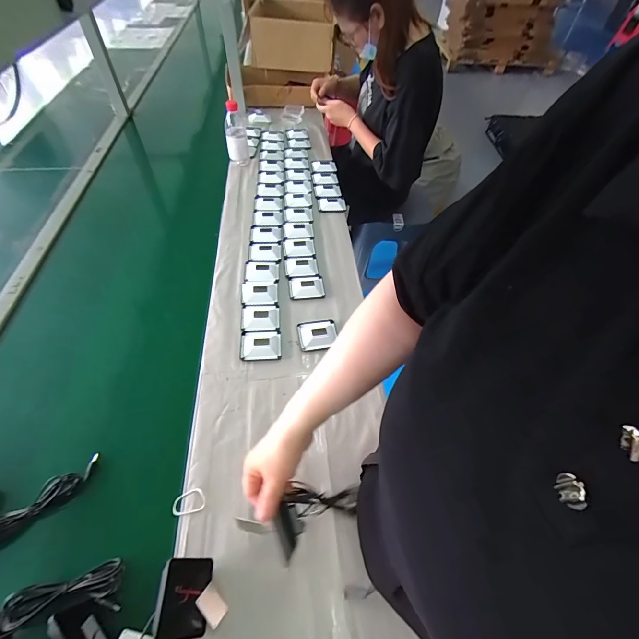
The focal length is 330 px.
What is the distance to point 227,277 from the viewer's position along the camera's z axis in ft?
2.609

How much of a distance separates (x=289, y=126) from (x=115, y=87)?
59.1 cm

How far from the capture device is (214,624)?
40.9cm

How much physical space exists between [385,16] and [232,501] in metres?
1.255

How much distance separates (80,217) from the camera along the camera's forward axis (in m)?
1.259

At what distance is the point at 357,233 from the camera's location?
1383 millimetres

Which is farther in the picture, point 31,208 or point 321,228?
point 31,208

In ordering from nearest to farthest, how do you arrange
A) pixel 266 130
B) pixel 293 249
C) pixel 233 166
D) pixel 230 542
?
pixel 230 542 → pixel 293 249 → pixel 233 166 → pixel 266 130

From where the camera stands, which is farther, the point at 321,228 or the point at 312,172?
the point at 312,172

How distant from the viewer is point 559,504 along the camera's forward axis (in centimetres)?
15.3

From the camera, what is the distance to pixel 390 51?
3.407ft

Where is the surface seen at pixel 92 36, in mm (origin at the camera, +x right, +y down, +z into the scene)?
(-640, -798, 944)

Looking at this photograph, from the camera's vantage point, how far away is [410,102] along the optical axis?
102.2cm

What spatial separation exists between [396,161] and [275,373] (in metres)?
0.922

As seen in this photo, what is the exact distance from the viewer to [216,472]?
52.6 cm

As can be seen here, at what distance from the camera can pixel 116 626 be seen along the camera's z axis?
41.0 cm

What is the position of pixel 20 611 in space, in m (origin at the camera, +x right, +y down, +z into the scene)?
(-0.367, 0.359, 0.411)

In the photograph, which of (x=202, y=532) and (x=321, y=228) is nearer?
(x=202, y=532)

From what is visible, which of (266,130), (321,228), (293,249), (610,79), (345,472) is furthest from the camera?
(266,130)

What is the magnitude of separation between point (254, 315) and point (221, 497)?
0.336 meters

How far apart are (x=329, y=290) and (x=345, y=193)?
586 mm

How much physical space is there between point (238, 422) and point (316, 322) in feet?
0.846

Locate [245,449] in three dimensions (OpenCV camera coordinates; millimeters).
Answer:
(-121, 213, 548)
